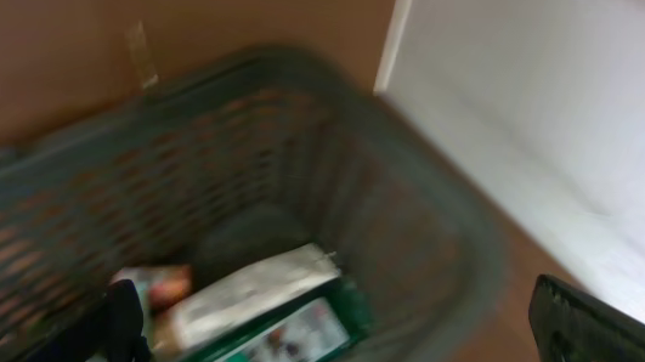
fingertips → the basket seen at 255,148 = 376 mm
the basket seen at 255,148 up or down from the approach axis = down
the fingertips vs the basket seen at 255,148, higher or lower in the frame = lower
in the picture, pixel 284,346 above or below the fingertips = below
